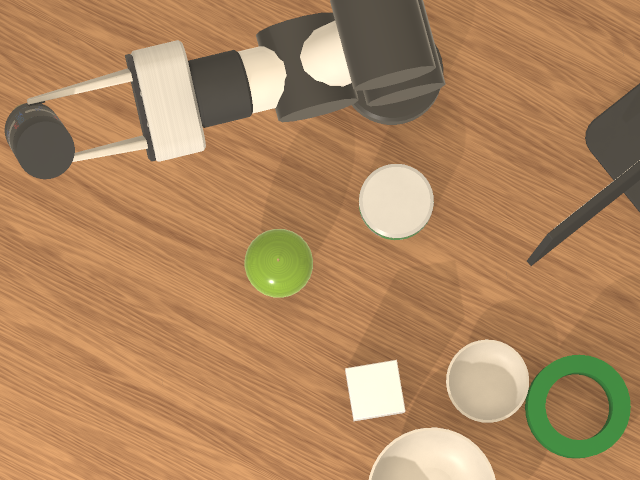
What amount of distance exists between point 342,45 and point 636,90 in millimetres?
457

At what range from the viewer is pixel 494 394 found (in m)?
3.379

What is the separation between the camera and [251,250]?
334.3cm

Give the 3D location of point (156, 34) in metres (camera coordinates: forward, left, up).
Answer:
(3.423, 0.189, 0.237)

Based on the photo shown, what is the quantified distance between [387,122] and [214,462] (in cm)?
43.5

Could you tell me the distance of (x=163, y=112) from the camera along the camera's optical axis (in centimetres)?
315.2

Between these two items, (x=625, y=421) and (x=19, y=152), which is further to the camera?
(x=625, y=421)

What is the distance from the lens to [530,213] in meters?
3.403

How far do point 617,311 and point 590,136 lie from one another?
7.98 inches

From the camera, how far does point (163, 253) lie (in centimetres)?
339.9

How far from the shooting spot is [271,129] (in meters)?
3.413

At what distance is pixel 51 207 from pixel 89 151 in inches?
10.12

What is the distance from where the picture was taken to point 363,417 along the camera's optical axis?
3323 millimetres

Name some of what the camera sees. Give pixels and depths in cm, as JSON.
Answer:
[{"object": "bowl", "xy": [487, 381], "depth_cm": 338.1}]

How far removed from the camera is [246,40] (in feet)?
11.229

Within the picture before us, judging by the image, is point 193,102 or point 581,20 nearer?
point 193,102

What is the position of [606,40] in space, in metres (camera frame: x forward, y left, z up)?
(3.422, -0.330, 0.230)
